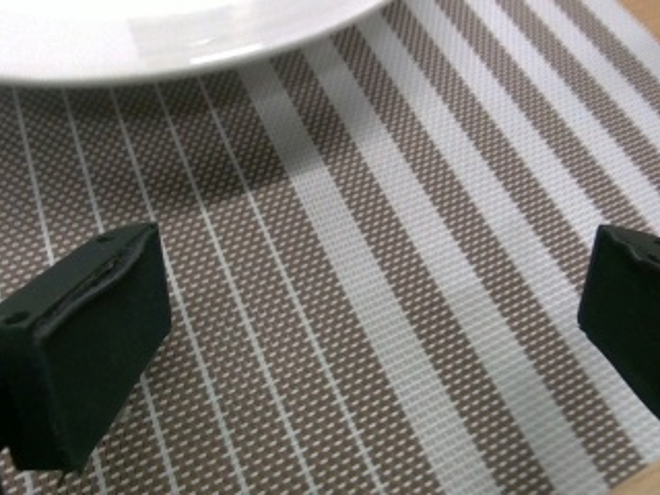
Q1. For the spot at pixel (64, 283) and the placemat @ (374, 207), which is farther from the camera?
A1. placemat @ (374, 207)

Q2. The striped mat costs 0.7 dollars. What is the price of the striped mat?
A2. 0.7 dollars

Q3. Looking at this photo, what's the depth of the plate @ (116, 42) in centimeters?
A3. 10.3

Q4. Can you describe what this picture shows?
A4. A gripper's two dark fingers are over a brown and silver-grey striped woven mat, with part of a white dish at the top and a light brown surface showing at the corners.

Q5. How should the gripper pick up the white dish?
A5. Gently by the rim, keeping it level

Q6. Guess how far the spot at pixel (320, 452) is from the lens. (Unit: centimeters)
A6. 9.6

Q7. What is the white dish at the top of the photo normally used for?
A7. Serving or holding food

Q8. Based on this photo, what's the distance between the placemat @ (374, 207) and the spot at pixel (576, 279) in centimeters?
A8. 5.8

